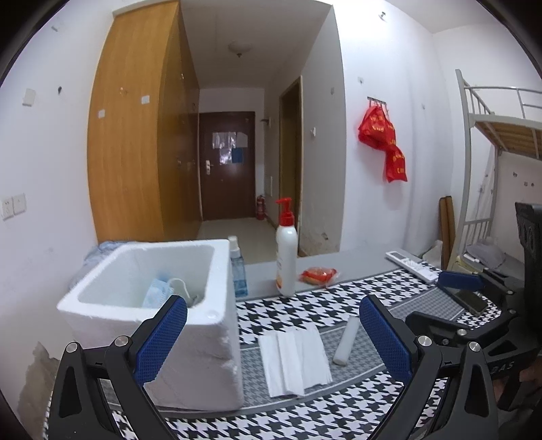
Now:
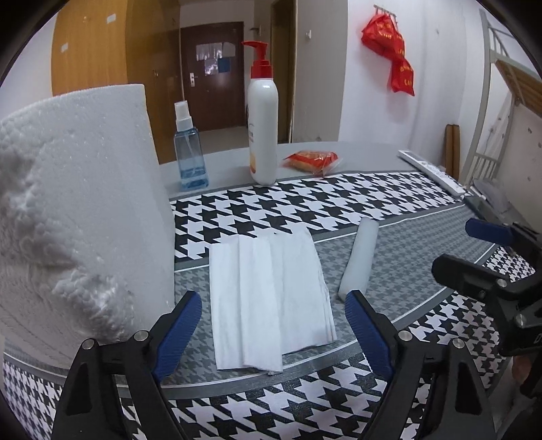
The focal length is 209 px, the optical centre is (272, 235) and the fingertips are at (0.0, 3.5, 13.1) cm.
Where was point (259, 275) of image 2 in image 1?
[289, 352]
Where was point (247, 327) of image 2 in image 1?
[286, 377]
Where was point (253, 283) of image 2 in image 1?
[287, 356]
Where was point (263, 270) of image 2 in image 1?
[291, 350]
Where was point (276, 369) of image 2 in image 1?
[302, 395]
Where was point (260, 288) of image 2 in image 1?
[291, 359]
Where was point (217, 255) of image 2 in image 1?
[264, 342]
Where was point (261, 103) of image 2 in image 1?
[287, 245]
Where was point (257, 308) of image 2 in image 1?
[290, 368]
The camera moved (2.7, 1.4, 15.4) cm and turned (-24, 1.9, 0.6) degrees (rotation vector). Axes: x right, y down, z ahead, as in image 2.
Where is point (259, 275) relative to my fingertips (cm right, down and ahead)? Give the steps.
Match in image 1: (289, 352)
Lens distortion: too large to triangulate
Estimated depth ≈ 16.7 cm
Right of the camera = (x − centre x) × depth / focal length = (259 − 272) × 16.7 / 209 = -1.0 cm
Down from the camera = (y − centre y) × depth / focal length = (275 − 235) × 16.7 / 209 = 3.2 cm
From the fingertips = (right, down, depth) − fingertips = (-1.0, 3.2, 16.7) − (0.0, 3.5, 13.1) = (-1.0, -0.3, 3.6) cm
Is that point where the fingertips would close? no
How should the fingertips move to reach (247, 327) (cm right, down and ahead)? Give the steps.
Match in image 1: (286, 377)
Lens distortion: too large to triangulate
Estimated depth ≈ 12.8 cm
Right of the camera ≈ -1.7 cm
Down from the camera ≈ 6.1 cm
From the fingertips = (right, down, depth) − fingertips = (-1.7, 6.1, 12.8) − (0.0, 3.5, 13.1) = (-1.7, 2.6, -0.3) cm
Is that point where the fingertips would close? no
